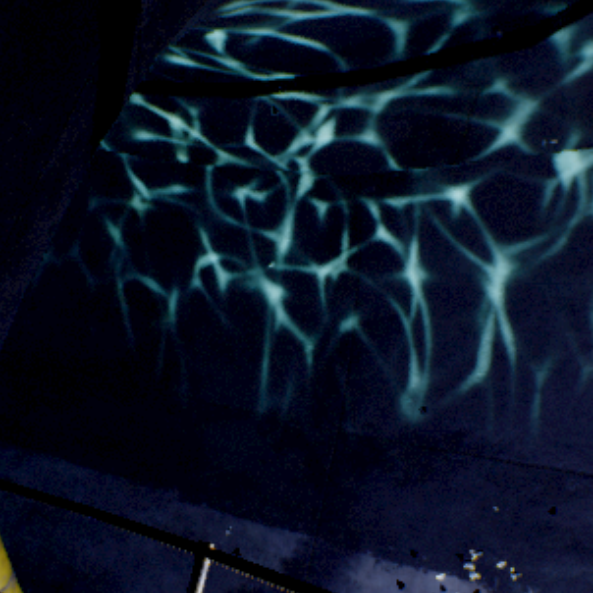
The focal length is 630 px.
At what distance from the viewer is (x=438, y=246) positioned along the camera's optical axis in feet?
15.7

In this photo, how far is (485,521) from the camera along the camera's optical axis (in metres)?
4.82

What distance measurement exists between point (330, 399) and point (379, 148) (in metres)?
2.36

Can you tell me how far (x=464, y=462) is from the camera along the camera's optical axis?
197 inches

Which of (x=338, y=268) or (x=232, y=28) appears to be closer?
(x=232, y=28)

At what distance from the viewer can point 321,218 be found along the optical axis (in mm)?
5049

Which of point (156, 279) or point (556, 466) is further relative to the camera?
point (156, 279)

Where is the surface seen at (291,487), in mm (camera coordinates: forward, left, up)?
(5535, 54, -1737)

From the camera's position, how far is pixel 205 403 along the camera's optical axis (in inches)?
233

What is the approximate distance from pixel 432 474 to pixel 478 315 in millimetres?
1326

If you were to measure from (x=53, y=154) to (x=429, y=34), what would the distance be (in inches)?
106

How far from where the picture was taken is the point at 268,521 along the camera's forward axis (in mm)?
5485

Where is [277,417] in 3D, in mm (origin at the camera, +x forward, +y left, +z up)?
(5717, 185, -1126)

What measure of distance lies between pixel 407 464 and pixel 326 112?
114 inches

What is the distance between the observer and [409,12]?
10.1ft

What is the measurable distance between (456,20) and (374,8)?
0.43 meters

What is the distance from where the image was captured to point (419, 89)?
3.57 m

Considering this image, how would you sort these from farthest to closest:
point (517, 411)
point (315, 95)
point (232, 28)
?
point (517, 411) → point (315, 95) → point (232, 28)

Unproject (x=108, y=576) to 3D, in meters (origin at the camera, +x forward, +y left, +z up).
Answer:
(5.53, 1.78, -2.65)

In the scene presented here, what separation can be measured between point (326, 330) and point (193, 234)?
4.71ft

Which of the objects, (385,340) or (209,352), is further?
(209,352)

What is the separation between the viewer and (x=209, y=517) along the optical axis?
5594mm

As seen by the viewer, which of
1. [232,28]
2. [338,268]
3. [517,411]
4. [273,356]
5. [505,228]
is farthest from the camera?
[273,356]
